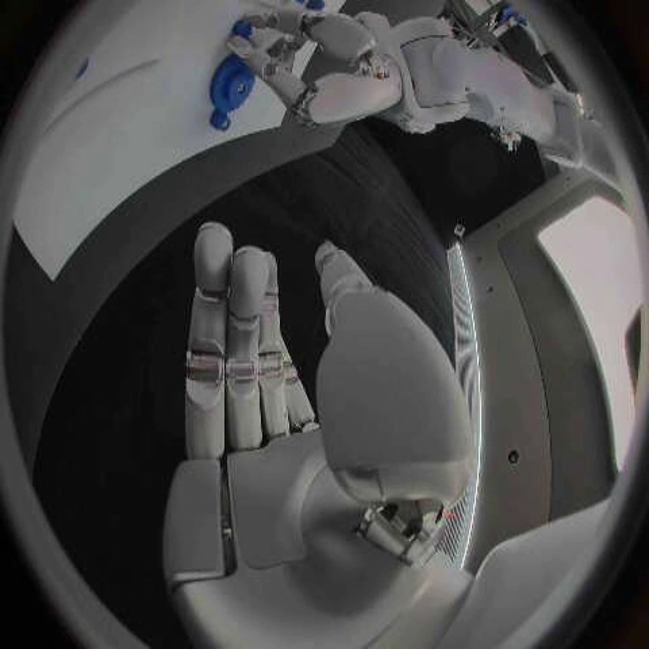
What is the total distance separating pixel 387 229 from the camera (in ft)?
4.497

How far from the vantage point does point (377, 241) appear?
4.100 ft

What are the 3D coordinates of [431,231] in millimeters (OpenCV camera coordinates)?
(1489, -975, 2020)

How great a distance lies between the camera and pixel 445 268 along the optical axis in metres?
2.042

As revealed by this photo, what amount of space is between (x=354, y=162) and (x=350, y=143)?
0.259 m

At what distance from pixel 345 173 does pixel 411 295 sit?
94.5 cm

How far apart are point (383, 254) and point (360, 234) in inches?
9.10

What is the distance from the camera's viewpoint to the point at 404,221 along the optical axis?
161.1 cm

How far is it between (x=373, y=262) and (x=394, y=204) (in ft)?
2.671

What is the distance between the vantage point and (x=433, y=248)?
1.956 meters

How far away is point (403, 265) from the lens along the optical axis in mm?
1393

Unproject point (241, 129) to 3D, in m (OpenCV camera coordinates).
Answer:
(-0.117, -0.234, 0.196)

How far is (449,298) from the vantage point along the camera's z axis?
1.949m

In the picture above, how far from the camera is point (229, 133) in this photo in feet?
0.595

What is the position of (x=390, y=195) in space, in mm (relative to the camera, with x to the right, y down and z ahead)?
(703, -1027, 1563)

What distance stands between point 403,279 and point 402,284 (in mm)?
60

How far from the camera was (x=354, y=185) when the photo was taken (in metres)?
1.254
